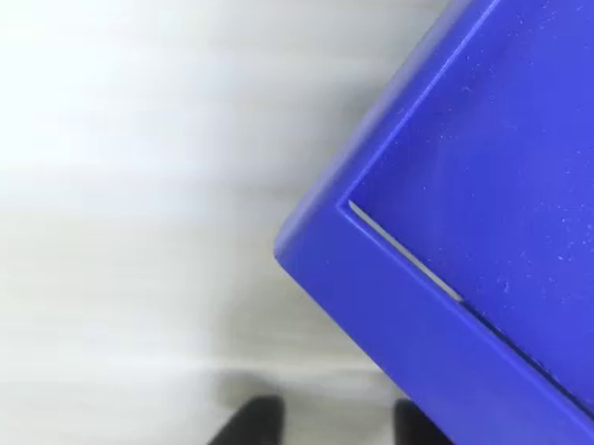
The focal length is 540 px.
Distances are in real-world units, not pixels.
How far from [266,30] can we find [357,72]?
22 millimetres

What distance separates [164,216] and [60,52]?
42mm

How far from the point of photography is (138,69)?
0.121m

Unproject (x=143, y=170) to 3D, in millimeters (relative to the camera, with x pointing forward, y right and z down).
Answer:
(120, -34, -11)

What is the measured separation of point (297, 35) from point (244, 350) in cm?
7.1

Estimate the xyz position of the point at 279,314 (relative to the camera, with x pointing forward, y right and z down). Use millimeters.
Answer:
(121, -4, 21)

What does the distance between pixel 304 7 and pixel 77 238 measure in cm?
7.2

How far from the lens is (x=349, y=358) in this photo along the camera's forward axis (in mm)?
121

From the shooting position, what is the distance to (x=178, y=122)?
12.1 cm

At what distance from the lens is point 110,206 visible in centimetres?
12.0

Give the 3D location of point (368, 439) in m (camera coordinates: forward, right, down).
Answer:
(0.121, 0.016, 0.049)

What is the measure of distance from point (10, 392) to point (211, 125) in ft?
0.243

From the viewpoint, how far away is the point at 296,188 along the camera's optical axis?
0.121 m

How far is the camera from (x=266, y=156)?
121 millimetres

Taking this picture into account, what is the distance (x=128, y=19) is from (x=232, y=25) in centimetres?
2.3

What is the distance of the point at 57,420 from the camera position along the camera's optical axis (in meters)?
0.118

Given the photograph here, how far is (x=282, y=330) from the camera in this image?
0.121 m

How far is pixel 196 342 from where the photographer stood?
120 millimetres
